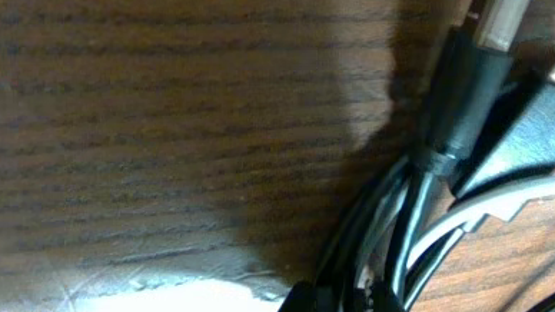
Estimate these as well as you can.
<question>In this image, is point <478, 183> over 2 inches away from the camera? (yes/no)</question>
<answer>yes</answer>
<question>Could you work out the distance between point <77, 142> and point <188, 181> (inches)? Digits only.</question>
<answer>0.7</answer>
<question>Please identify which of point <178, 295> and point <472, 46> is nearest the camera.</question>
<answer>point <472, 46></answer>
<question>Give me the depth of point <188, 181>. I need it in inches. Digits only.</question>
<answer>3.2</answer>
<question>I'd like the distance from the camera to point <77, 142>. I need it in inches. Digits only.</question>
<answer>2.9</answer>
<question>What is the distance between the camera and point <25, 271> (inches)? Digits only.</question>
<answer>3.2</answer>
